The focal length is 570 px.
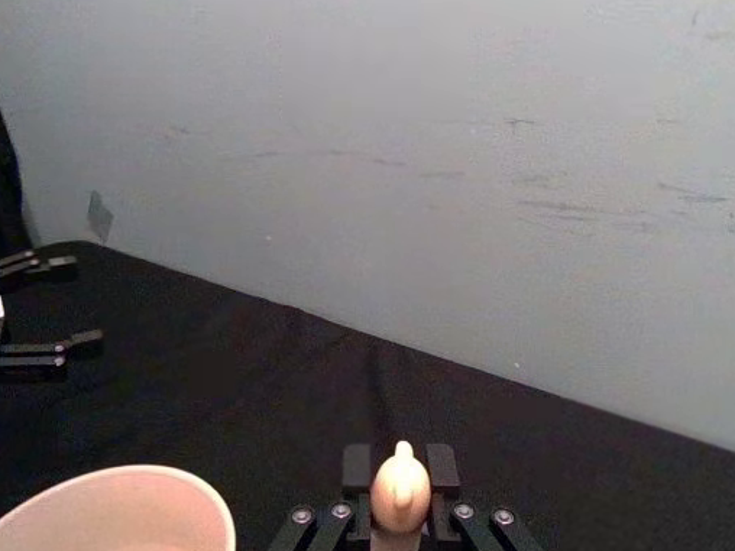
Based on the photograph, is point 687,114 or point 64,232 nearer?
point 687,114

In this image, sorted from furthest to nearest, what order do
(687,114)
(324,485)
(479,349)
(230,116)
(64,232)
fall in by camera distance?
1. (64,232)
2. (230,116)
3. (479,349)
4. (324,485)
5. (687,114)

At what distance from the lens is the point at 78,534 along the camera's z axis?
305 mm

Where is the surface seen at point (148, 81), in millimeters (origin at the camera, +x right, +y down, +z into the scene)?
(-244, -216, 634)

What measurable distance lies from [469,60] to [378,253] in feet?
0.633

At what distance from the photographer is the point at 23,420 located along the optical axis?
46.6 cm

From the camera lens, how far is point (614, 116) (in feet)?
1.231

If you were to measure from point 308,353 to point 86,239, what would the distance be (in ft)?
1.648

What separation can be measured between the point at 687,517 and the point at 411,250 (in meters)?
0.287

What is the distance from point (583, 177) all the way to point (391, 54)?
0.586 feet

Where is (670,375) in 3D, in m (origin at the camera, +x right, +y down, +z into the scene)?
(0.224, 0.074, 0.416)

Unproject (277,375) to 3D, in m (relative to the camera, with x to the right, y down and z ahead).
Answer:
(-0.081, 0.089, 0.509)

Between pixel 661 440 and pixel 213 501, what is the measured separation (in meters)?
0.319

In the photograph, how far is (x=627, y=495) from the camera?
36.9cm

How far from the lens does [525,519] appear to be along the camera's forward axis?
0.357m

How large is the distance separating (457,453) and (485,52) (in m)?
0.290

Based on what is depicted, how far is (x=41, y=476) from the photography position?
0.406m

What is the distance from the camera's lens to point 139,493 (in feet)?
1.028

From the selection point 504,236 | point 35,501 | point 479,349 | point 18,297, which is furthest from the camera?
point 18,297

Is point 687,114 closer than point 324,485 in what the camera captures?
Yes

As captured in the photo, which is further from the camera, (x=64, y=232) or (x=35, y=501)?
(x=64, y=232)

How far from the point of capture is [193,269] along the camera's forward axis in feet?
2.361

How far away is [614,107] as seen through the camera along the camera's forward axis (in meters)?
0.373
